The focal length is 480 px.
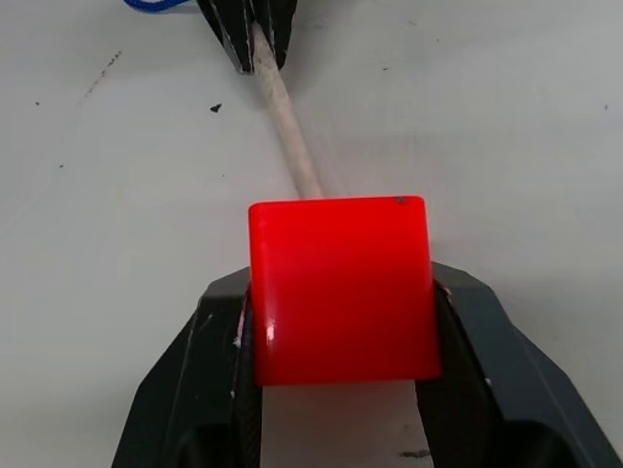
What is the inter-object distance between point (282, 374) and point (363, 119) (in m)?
0.06

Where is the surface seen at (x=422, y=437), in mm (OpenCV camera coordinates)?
(19, 35, 83)

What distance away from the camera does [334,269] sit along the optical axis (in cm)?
7.7

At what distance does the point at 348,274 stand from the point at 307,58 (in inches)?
2.63

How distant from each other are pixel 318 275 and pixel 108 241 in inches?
2.14

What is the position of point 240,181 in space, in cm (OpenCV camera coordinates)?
(-1.6, -1.2, 10.8)

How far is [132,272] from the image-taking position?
0.334 feet

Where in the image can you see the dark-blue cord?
[146, 5]

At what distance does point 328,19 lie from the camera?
0.406 feet

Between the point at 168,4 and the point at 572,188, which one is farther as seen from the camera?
the point at 168,4

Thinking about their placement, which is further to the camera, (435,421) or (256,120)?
(256,120)

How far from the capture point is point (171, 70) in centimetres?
12.1

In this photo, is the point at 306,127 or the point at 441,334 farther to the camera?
the point at 306,127

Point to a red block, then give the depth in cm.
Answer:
(343, 291), 7.6 cm

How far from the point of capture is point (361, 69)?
0.12 metres

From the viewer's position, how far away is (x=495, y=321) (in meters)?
0.07

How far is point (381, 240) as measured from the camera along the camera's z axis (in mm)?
78

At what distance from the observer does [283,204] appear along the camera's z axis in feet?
0.26

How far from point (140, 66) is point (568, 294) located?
0.11 m
